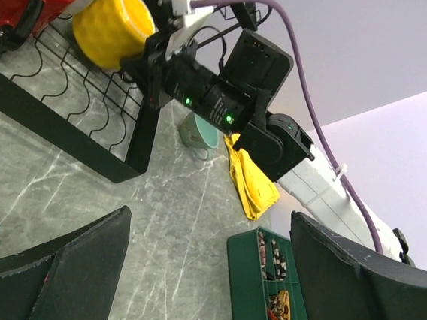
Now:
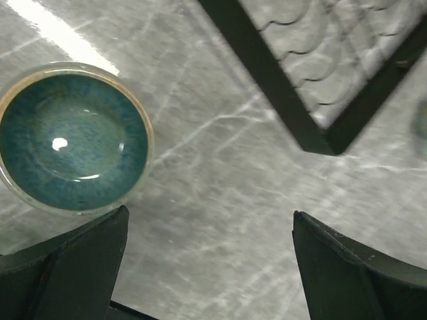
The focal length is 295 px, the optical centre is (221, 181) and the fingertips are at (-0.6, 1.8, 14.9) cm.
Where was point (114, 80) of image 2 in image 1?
out of view
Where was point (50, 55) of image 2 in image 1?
out of view
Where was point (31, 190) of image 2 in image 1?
out of view
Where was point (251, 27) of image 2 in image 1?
[33, 101]
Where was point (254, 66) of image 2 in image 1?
[44, 131]
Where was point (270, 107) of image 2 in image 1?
[73, 161]
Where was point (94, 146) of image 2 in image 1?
out of view
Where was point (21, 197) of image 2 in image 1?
out of view
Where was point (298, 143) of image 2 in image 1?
[109, 180]
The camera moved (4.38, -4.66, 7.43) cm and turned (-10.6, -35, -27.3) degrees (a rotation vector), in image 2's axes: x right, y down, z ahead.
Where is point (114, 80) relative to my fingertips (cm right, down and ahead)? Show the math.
Match in image 1: out of view, so can't triangulate
Depth by eye: about 18.3 cm
Right of the camera = (x - centre x) * depth / focal length = (114 - 221) * 18.3 / 295 = -6.6 cm
Down from the camera = (y - centre y) * depth / focal length = (80 - 181) * 18.3 / 295 = -6.3 cm
From the fingertips = (right, down, depth) - fingertips = (-6.6, -6.3, 18.3) - (-0.6, 1.8, 14.9) = (-6.0, -8.1, 3.4) cm
Would closing now pinch that exact spot? no
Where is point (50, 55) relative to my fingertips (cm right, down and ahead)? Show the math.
Match in image 1: out of view, so can't triangulate
Depth by eye: about 23.3 cm
Right of the camera: about -13.7 cm
Down from the camera: about -10.1 cm
From the fingertips = (right, down, depth) - fingertips = (-13.7, -10.1, 23.3) - (-0.6, 1.8, 14.9) = (-13.1, -11.9, 8.4) cm
Would closing now pinch that exact spot? no
